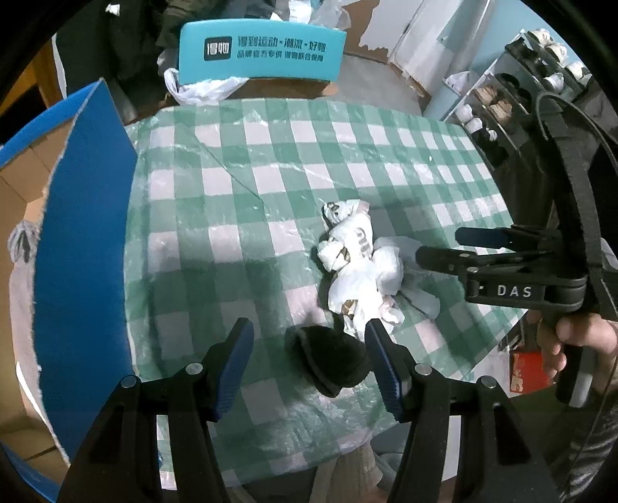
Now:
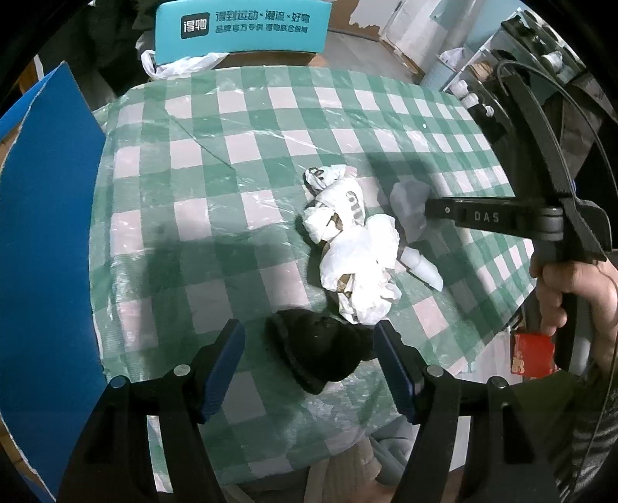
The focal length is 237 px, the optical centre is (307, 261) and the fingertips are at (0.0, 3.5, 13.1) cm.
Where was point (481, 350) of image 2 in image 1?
[475, 365]
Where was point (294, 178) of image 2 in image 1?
[314, 210]
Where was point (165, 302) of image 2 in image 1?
[201, 316]
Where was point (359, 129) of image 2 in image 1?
[371, 163]
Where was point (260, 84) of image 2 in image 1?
[283, 118]
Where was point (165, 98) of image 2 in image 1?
[195, 124]
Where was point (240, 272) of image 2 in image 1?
[267, 293]
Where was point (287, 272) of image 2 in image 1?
[307, 295]
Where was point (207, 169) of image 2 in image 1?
[237, 198]
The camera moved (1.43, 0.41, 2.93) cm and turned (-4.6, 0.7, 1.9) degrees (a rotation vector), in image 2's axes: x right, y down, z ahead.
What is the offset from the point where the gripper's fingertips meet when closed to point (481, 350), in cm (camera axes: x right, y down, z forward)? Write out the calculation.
Same point in image 1: (475, 365)
Lens distortion: too large to triangulate
Depth ≈ 18.1 cm
Right of the camera ≈ 17.8 cm
Down from the camera ≈ 9.1 cm
From the fingertips = (right, down, depth) - fingertips = (17.8, 9.1, 18.1) - (0.0, 3.5, 13.1) = (17.8, 5.6, 5.0) cm
Between the fingers? no
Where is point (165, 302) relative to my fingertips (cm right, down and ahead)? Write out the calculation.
Same point in image 1: (201, 316)
Lens distortion: too large to triangulate
Depth ≈ 14.0 cm
Right of the camera ≈ -9.8 cm
Down from the camera ≈ 2.8 cm
From the fingertips = (right, down, depth) - fingertips = (-9.8, 2.8, 14.0) - (0.0, 3.5, 13.1) = (-9.8, -0.7, 0.9) cm
Between the fingers? no
